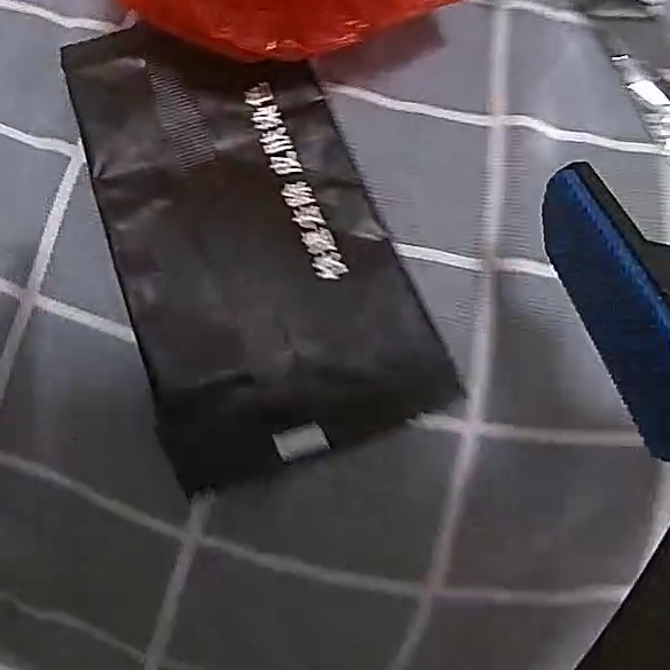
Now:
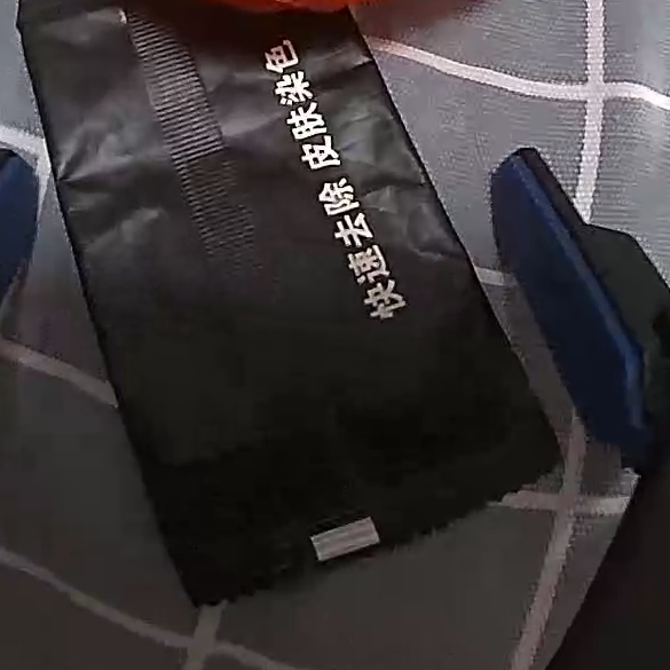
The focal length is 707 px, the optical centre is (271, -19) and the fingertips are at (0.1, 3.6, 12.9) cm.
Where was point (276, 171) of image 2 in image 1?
[253, 175]
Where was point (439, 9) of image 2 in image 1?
[375, 60]
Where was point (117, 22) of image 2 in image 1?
[137, 66]
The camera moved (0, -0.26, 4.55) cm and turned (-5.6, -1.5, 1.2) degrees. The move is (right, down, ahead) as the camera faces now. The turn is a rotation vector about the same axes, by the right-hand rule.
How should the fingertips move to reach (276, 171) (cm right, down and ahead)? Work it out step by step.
In image 1: (253, 175)
Lens distortion: small
With the camera's turn undone = (253, 175) rotated by (5.6, 1.5, -1.2) degrees = (275, 103)
Disparity in y = 103 - 171 = -68 px
Pixels from centre = 103 - (-19) = 122 px
Depth = (focal length * move down - pixels from centre * move ahead) / disparity = (707 * (-0.26) - 122 * 4.55) / (-68) = (-183.82 - 555.1) / (-68) = -738.92 / (-68) = 10.9 cm
Right of the camera = (x - centre x) * depth / focal length = (276 - 271) * 10.9 / 707 = 0.1 cm
Down from the camera = (y - centre y) * depth / focal length = (171 - (-19)) * 10.9 / 707 = 2.9 cm
From the fingertips = (right, down, depth) - fingertips = (0.1, 2.9, 10.9) - (0.1, 3.6, 12.9) = (0.0, -0.7, -2.0) cm
Between the fingers? maybe
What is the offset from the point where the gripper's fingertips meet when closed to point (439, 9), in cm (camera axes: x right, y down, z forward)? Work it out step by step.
In image 1: (375, 60)
Lens distortion: small
With the camera's turn undone = (375, 60) rotated by (5.6, 1.5, -1.2) degrees = (394, -12)
Disparity in x = 394 - 439 = -45 px
Pixels from centre = 394 - 271 = 123 px
Depth = (focal length * move right - pixels from centre * move ahead) / disparity = (707 * 0 - 123 * 4.55) / (-45) = (0 - 559.65) / (-45) = -559.65 / (-45) = 12.4 cm
Right of the camera = (x - centre x) * depth / focal length = (439 - 271) * 12.4 / 707 = 2.9 cm
Down from the camera = (y - centre y) * depth / focal length = (9 - (-19)) * 12.4 / 707 = 0.5 cm
From the fingertips = (right, down, depth) - fingertips = (2.9, 0.5, 12.4) - (0.1, 3.6, 12.9) = (2.8, -3.1, -0.5) cm
Between the fingers? no
